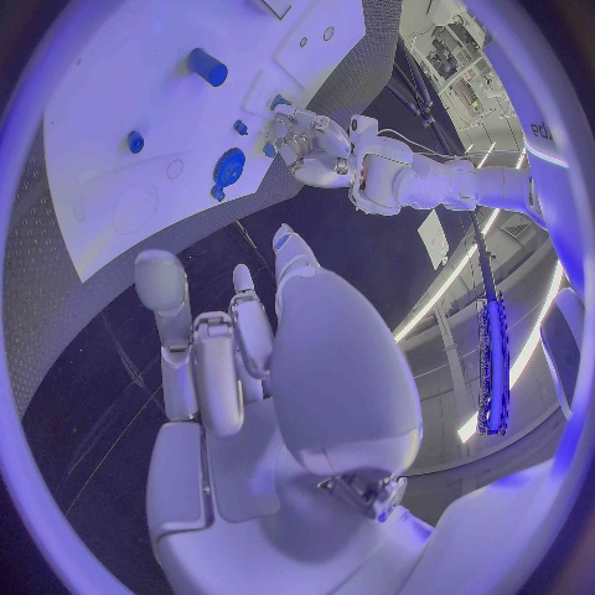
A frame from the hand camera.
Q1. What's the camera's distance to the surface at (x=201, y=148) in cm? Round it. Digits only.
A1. 17

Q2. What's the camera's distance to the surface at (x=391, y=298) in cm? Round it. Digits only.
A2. 108

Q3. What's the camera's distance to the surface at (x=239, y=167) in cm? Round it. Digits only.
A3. 25

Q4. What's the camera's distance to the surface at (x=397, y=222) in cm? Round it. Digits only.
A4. 96

